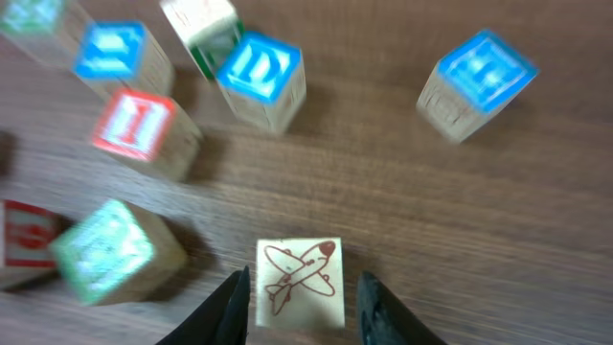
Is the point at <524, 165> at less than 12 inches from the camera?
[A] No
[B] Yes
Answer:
B
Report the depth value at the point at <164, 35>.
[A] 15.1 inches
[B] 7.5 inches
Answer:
B
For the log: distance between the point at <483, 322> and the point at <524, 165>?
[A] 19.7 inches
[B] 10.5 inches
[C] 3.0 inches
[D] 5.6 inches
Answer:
C
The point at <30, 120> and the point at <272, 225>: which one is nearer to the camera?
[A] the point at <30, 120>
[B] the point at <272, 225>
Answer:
B
